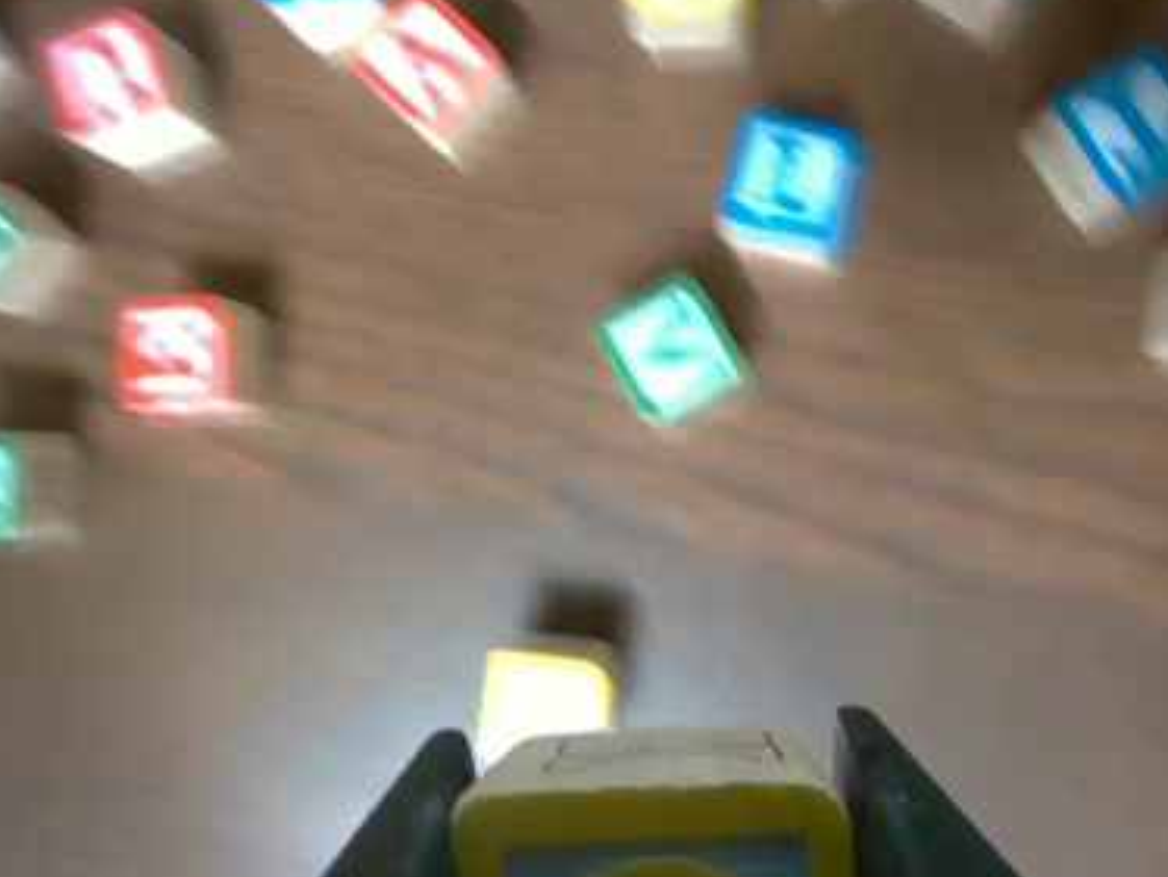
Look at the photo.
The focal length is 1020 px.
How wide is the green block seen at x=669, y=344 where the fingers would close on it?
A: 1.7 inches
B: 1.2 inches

B

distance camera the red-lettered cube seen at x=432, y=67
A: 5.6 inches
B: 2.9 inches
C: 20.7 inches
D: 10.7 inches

D

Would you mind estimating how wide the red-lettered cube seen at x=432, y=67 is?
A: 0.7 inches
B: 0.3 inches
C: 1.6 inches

C

